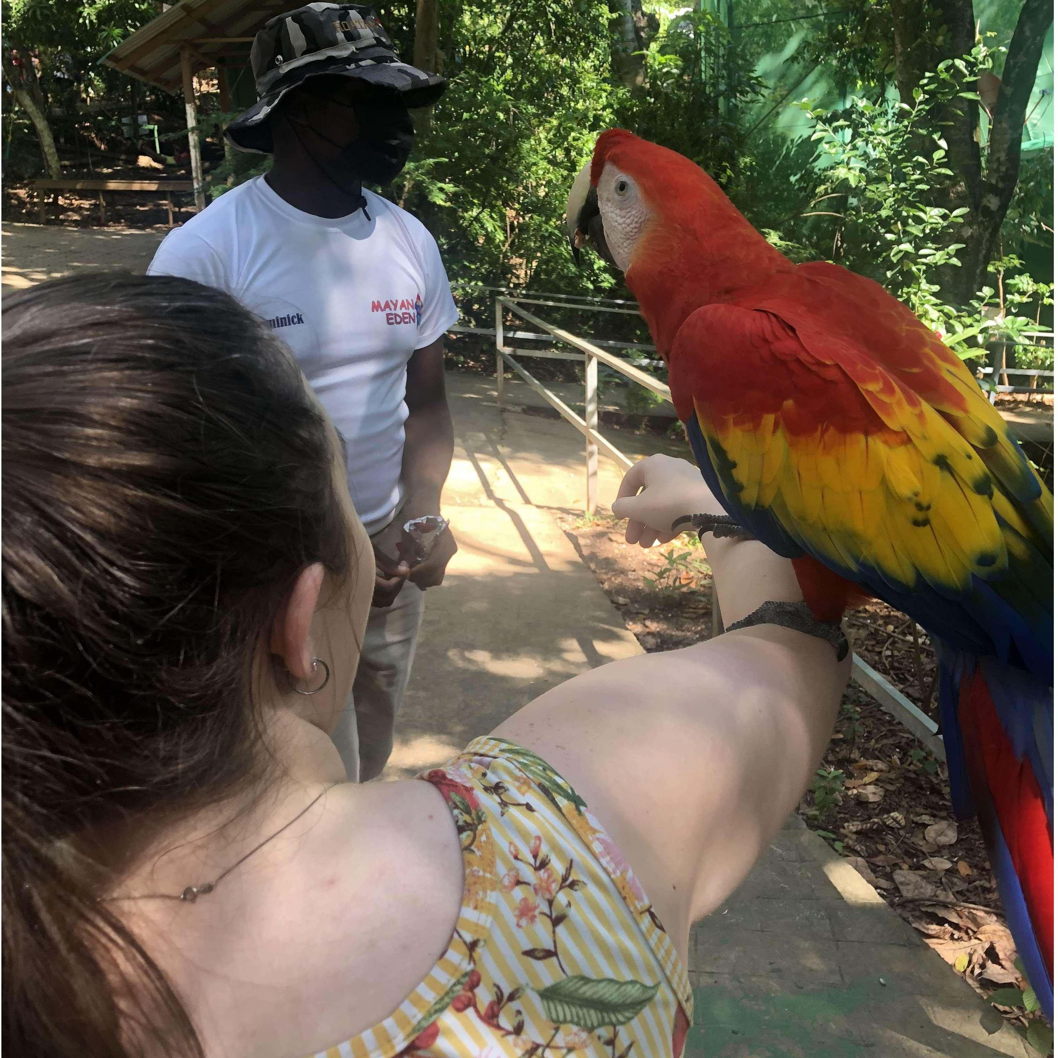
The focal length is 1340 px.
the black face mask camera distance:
1.86 metres.
